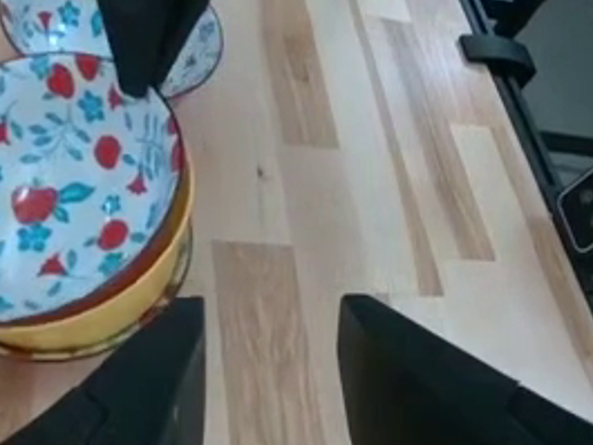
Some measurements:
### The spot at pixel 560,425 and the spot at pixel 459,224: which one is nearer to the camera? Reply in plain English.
For the spot at pixel 560,425 versus the spot at pixel 459,224, closer to the camera is the spot at pixel 560,425.

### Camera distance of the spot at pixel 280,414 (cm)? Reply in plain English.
The range from the camera to the spot at pixel 280,414 is 34.4 centimetres.

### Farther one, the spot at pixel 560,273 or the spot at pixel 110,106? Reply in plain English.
Of the spot at pixel 560,273 and the spot at pixel 110,106, the one with the larger depth is the spot at pixel 560,273.

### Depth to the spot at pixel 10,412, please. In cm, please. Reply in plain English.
As far as I can tell, the spot at pixel 10,412 is 29.8 centimetres from the camera.

